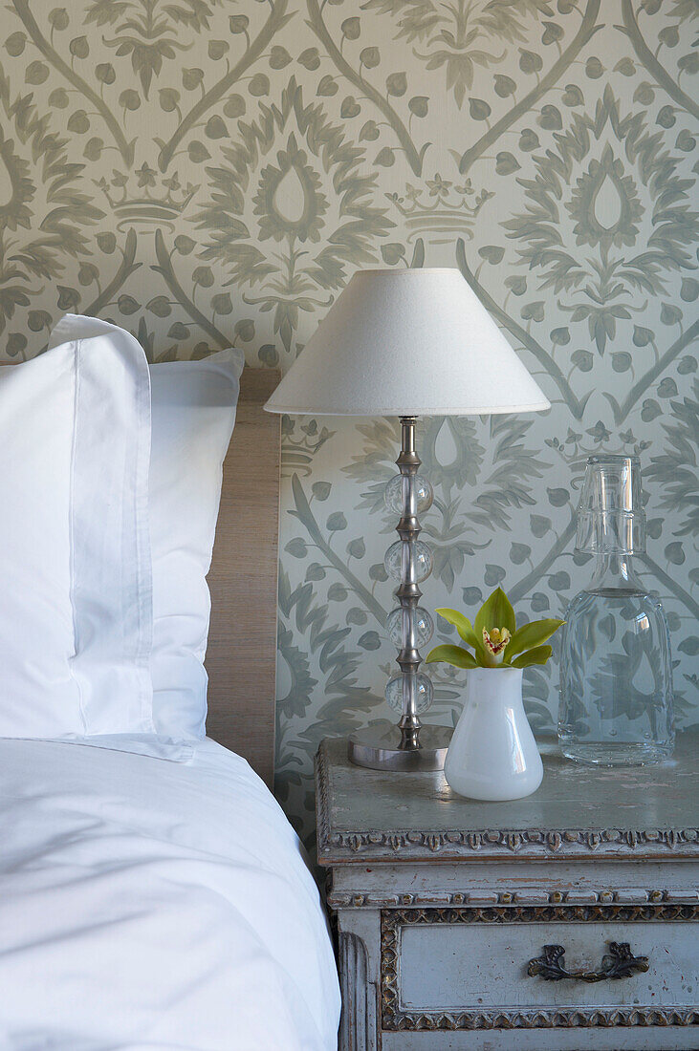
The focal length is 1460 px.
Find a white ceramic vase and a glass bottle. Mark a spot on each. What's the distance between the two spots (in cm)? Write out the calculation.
White ceramic vase: at (493, 739), depth: about 126.7 cm
Glass bottle: at (615, 633), depth: about 141.1 cm
Gap across the image: about 15.6 cm
Depth gap = 141.1 - 126.7 = 14.4 cm
Total distance = sqrt(gap across the image^2 + depth gap^2) = sqrt(15.6^2 + 14.4^2) = 21.2 cm
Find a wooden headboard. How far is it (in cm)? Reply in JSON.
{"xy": [247, 581], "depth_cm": 146.2}
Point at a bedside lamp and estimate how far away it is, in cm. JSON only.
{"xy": [408, 381], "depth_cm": 126.5}
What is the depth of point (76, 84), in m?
1.472
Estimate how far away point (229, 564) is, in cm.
146.1
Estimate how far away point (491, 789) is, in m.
1.264
